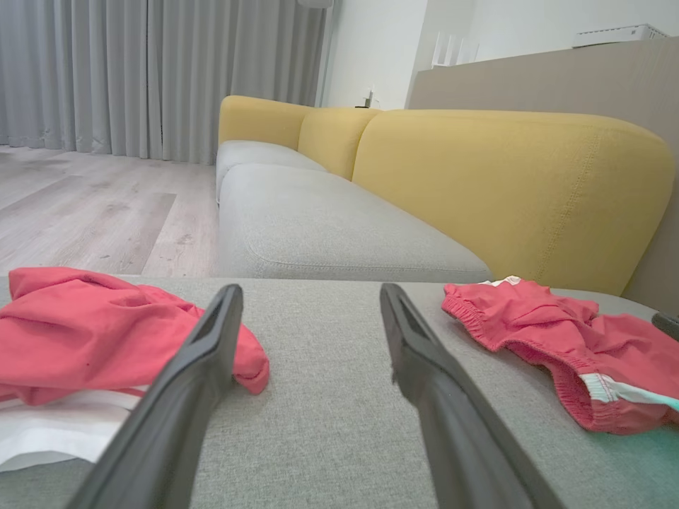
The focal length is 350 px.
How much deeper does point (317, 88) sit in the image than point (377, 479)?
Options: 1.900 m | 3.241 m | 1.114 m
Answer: 3.241 m
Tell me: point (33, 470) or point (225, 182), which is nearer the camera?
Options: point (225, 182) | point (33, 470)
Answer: point (33, 470)
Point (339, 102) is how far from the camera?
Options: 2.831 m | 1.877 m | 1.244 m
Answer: 2.831 m
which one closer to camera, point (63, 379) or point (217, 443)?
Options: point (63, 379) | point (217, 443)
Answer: point (63, 379)
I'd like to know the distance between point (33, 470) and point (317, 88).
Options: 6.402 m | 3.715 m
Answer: 3.715 m
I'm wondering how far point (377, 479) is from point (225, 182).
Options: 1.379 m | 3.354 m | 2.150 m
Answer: 1.379 m
